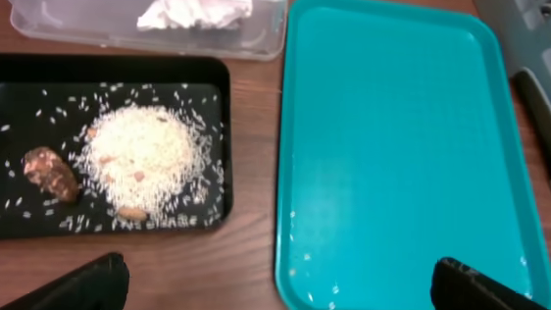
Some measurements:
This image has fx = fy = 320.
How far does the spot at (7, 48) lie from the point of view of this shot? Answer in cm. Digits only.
36.2
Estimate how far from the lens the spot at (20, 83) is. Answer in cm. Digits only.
34.9
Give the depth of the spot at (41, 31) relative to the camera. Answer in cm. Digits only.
36.6
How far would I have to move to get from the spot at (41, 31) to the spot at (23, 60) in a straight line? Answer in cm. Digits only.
5.9
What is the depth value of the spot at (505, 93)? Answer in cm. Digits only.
41.4
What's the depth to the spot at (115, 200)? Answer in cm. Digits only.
31.8
